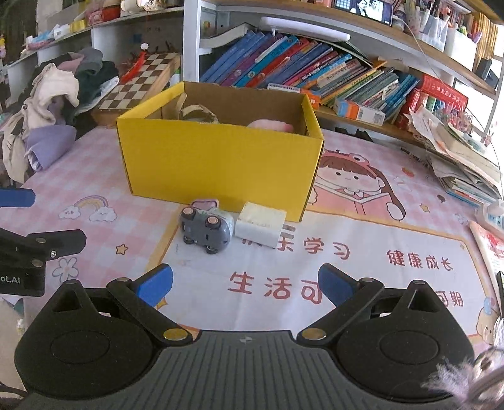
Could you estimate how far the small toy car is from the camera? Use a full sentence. The range from the camera to the small toy car is 234 mm.
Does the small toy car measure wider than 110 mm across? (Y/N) N
